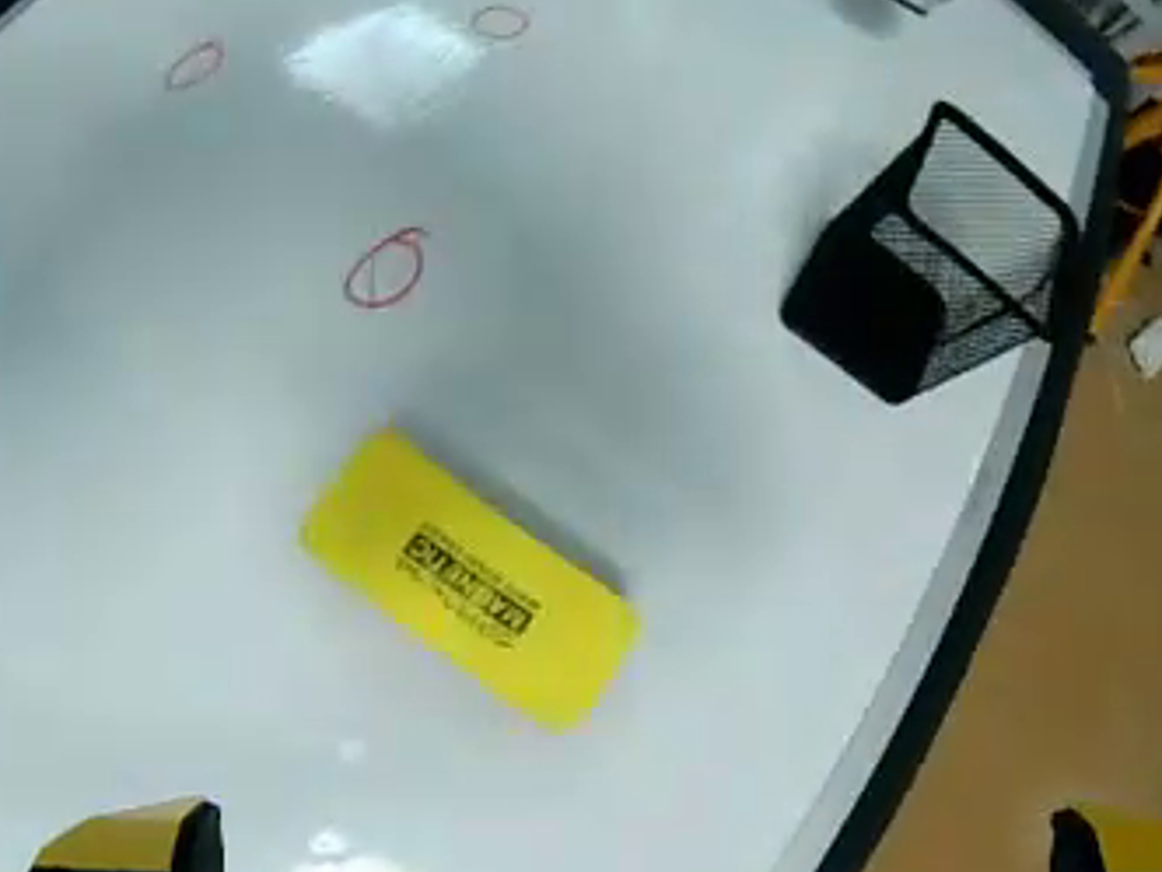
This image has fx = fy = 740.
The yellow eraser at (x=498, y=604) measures five centimetres across.
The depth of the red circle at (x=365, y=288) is twenty-six centimetres.
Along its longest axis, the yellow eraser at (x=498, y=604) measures eleven centimetres.
